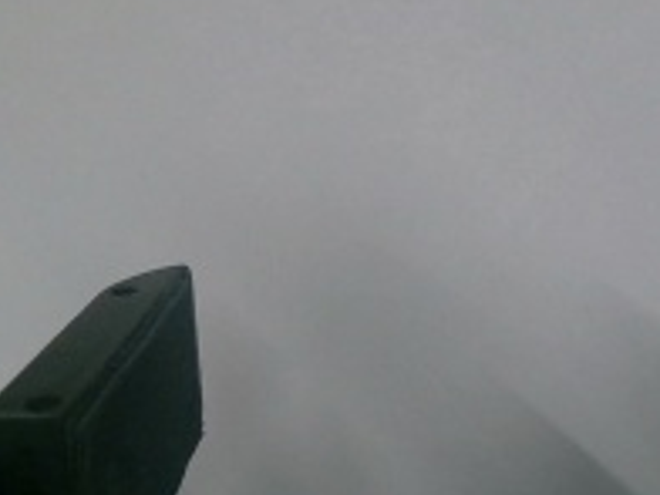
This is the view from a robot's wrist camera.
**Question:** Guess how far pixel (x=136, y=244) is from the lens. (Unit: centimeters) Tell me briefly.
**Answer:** The camera is separated from pixel (x=136, y=244) by 14.4 cm.

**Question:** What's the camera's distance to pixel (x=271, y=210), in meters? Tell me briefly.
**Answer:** From where the picture was taken, pixel (x=271, y=210) is about 0.147 m away.

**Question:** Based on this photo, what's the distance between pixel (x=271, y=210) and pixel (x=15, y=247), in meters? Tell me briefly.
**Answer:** The distance from pixel (x=271, y=210) to pixel (x=15, y=247) is 0.049 m.

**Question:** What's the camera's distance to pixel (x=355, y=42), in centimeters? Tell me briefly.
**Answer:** From the lens, pixel (x=355, y=42) is about 17.5 cm away.

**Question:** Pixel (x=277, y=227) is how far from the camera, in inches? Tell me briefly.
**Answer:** Looking through the camera, pixel (x=277, y=227) is about 5.7 in away.

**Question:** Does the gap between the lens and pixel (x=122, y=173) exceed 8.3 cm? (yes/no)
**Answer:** yes

